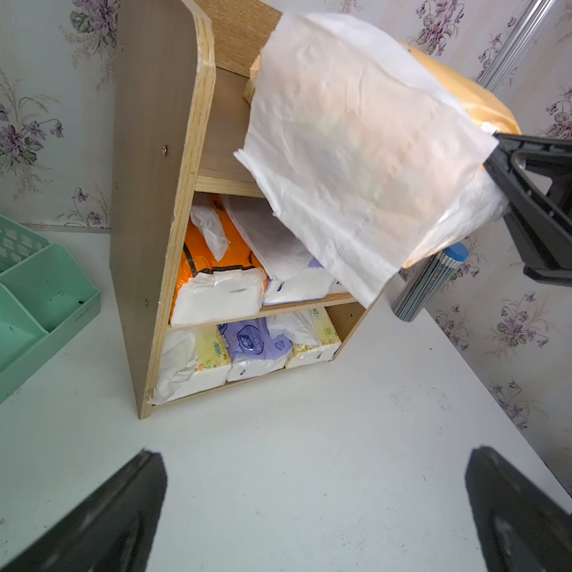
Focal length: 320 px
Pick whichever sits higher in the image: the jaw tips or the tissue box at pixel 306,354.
In the image, the tissue box at pixel 306,354 appears higher than the jaw tips.
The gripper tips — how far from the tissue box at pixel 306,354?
The fingertips are 41.4 cm from the tissue box at pixel 306,354.
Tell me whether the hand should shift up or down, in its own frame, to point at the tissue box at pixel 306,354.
To aim directly at the tissue box at pixel 306,354, the end effector must shift, in its own frame, down.
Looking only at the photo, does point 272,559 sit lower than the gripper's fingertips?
Yes.
